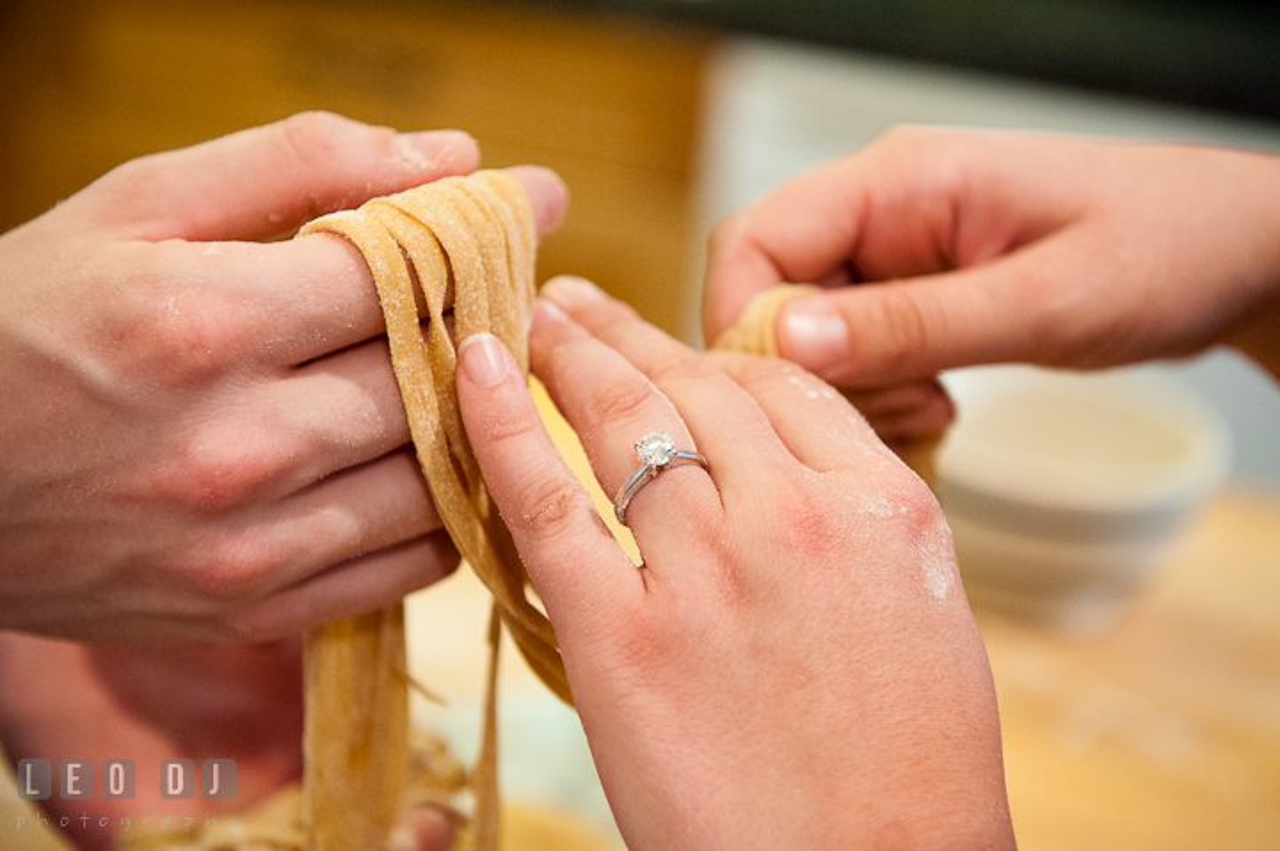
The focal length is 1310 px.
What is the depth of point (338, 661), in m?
0.224
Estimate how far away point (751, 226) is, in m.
0.269
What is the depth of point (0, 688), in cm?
26.2
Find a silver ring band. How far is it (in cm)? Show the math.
Pixel: (651, 466)
Edges: (614, 505), (674, 445)
Span in the image = √((674 − 614)² + (505 − 445)²) = 85 px
Real span ≈ 1.3 cm
Depth = focal length × real span / span in the image = 1310 × 1.3 / 85 = 20.0 cm
